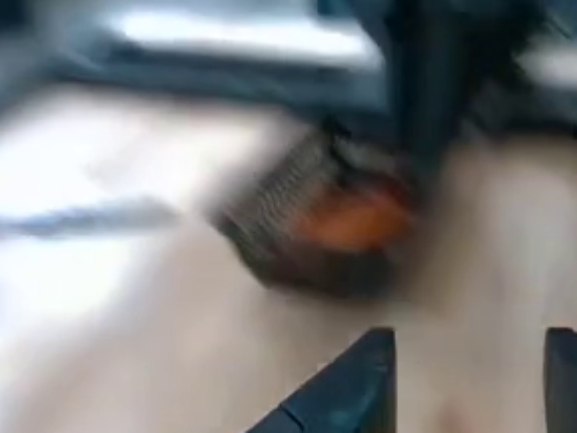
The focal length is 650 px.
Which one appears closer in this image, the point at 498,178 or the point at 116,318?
the point at 116,318

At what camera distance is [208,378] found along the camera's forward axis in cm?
34.4

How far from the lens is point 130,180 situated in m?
0.52

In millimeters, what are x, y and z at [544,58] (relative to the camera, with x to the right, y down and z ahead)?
(242, -151, 587)

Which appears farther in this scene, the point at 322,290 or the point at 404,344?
the point at 322,290

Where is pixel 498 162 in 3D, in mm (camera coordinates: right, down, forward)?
(157, -41, 468)

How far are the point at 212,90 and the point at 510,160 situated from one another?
0.27m

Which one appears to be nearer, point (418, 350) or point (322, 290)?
point (418, 350)

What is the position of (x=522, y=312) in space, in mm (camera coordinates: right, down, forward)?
(130, 53, 342)

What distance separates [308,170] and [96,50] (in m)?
0.33

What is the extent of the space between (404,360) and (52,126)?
40.9cm

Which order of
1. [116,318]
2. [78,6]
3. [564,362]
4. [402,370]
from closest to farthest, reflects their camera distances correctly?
[564,362] → [402,370] → [116,318] → [78,6]

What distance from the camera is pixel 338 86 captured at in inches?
22.29

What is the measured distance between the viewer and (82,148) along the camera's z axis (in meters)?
0.57

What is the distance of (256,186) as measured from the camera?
0.40 metres

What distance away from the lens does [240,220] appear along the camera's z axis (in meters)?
0.38

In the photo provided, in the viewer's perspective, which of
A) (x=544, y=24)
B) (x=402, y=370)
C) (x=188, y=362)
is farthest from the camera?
(x=188, y=362)

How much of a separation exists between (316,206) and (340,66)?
0.671 ft

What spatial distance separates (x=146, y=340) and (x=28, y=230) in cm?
15.3

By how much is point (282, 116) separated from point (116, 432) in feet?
1.04

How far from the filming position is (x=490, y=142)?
49.0cm

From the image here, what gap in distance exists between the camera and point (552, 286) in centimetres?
35.3

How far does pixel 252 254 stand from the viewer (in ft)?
1.21
